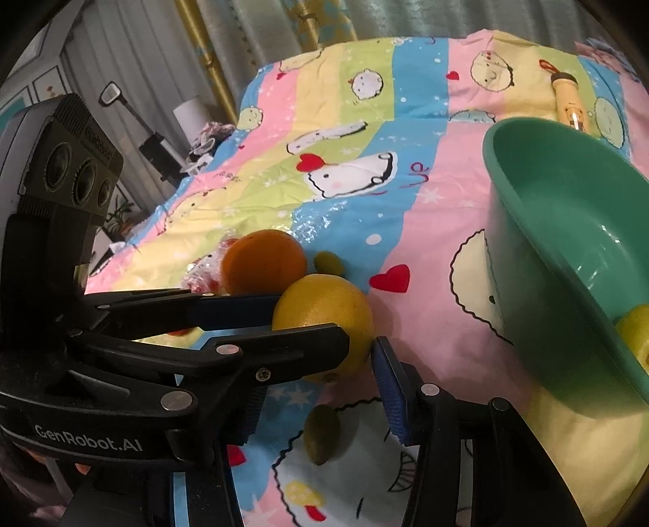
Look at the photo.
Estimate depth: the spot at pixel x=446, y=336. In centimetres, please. 12.8
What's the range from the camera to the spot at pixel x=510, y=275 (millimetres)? 84
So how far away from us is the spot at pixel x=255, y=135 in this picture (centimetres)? 56.7
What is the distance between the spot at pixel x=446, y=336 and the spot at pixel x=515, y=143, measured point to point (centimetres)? 14.5
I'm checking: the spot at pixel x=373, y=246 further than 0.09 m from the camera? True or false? True.
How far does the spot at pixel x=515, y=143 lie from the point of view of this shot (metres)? 0.118
